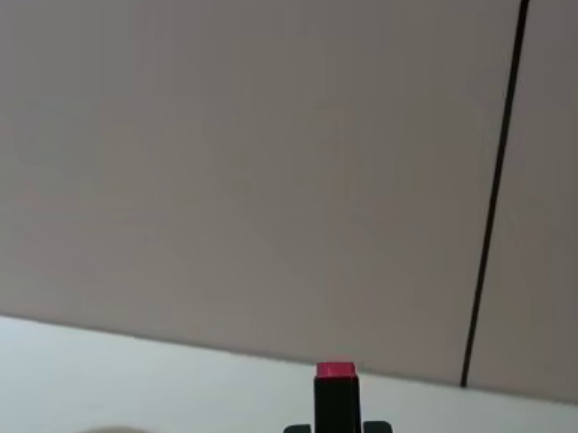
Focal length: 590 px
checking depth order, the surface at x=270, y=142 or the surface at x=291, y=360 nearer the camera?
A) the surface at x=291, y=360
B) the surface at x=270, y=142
B)
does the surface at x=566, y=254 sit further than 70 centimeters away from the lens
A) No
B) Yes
A)
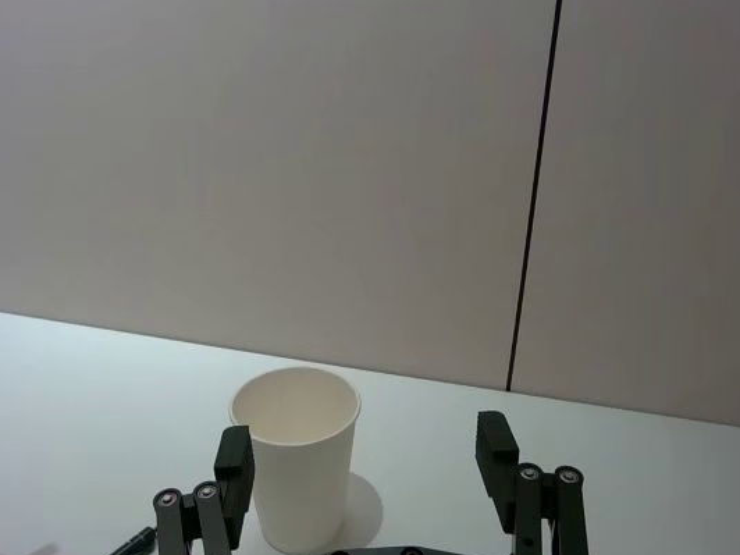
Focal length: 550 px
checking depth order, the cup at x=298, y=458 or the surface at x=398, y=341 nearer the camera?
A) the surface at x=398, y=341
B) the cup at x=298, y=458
B)
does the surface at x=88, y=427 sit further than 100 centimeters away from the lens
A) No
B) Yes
A)
